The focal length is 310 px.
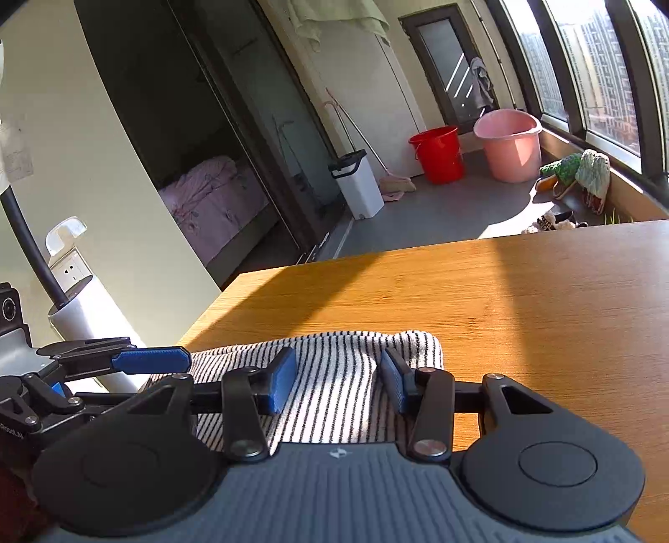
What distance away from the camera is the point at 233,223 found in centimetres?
199.4

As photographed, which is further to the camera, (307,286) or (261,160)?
(261,160)

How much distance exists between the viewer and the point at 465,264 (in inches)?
10.49

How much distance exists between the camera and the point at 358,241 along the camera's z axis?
1709 mm

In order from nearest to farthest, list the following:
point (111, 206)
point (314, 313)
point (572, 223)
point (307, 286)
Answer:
point (314, 313) < point (307, 286) < point (111, 206) < point (572, 223)

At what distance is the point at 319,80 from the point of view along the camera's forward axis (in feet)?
6.25

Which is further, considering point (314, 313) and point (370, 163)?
point (370, 163)

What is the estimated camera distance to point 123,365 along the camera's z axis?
0.631 ft

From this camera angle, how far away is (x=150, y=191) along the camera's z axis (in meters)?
0.72

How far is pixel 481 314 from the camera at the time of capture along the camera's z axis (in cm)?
21.2

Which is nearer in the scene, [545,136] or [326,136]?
[545,136]

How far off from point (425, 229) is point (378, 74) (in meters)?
1.24

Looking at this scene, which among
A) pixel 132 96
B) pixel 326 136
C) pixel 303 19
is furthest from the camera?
pixel 326 136

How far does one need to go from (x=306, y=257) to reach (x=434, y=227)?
2.258 ft

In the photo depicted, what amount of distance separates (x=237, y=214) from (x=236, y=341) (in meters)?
1.88

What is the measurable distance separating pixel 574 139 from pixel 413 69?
121.4cm

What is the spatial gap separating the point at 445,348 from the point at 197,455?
0.598 ft

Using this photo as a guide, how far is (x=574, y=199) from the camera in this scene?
108.9 cm

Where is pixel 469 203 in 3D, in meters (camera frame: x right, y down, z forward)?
(0.700, -0.441, 1.535)

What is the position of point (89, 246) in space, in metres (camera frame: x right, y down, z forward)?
(-0.576, -0.090, 0.547)

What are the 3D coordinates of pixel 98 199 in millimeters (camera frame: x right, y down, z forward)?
(-587, -210, 576)

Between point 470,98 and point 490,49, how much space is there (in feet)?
1.41

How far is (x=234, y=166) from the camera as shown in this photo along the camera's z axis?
202.9 centimetres
